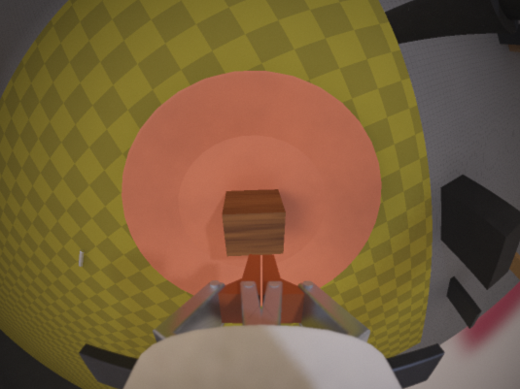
fingertips to the plate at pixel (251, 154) along approach axis	0.085 m
required lateral move for the driver bit	Left
remaining stroke from fingertips to the driver bit	0.098 m
left or right from the jaws to the spot at pixel (158, 222)	Left
the driver bit vertical displacement from TCP boresight, wrist camera	0.050 m down
sideways and up-down end effector shift to the spot at pixel (337, 197)	0.078 m right, 0.025 m up
the spot at pixel (161, 220) lateral side relative to the gripper	Left
fingertip-to-plate lateral offset	0.009 m left
